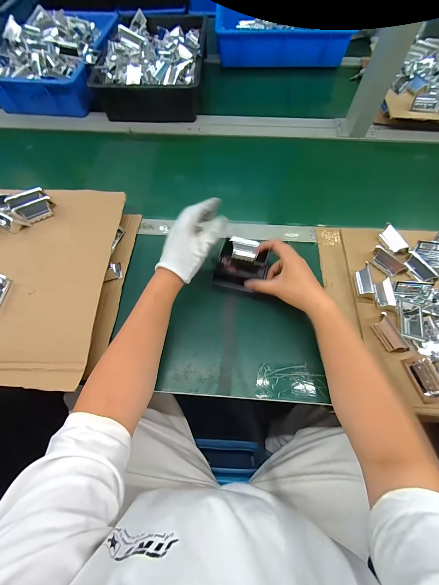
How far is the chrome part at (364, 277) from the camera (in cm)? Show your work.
Opposite edges: (366, 262), (372, 295)
Actual size ≈ 5.9 cm
Size in pixels = sqrt((372 - 366)^2 + (295 - 262)^2) = 34 px
Focal length ≈ 250 px
Distance = focal length * actual size / size in pixels = 250 * 5.9 / 34 = 43.4 cm
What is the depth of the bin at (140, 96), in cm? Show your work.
Opposite edges: (89, 76), (201, 76)
Actual size ≈ 30.4 cm
Size in pixels = 201 - 89 = 112 px
Distance = focal length * actual size / size in pixels = 250 * 30.4 / 112 = 67.9 cm
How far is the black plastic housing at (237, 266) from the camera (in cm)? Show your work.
Opposite edges: (215, 265), (270, 266)
Actual size ≈ 9.8 cm
Size in pixels = sqrt((270 - 215)^2 + (266 - 265)^2) = 55 px
Distance = focal length * actual size / size in pixels = 250 * 9.8 / 55 = 44.5 cm
